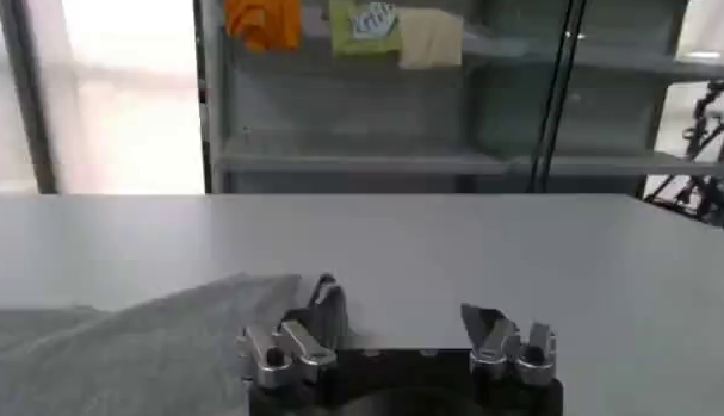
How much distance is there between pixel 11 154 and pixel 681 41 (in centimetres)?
271.7

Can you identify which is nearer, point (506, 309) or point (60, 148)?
point (506, 309)

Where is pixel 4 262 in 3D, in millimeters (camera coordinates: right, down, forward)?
(-326, 50, 361)

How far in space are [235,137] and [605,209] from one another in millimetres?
1079

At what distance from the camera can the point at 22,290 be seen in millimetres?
321

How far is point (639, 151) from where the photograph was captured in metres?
1.706

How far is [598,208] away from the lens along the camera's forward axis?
2.153 ft

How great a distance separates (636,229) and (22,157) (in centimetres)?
197.5

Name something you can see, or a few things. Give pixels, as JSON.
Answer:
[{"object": "shirt", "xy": [129, 349]}]

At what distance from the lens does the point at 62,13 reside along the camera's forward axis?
54.94 inches

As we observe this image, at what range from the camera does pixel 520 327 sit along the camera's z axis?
0.316 meters

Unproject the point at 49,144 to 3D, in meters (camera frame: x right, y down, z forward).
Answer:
(-1.196, -0.241, 1.520)

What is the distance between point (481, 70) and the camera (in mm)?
1468

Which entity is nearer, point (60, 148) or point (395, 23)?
point (395, 23)

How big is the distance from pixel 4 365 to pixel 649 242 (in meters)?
0.666

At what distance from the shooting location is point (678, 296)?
1.249 ft

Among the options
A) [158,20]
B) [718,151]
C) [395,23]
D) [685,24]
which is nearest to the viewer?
[395,23]

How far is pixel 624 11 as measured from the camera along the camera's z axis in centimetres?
152.5
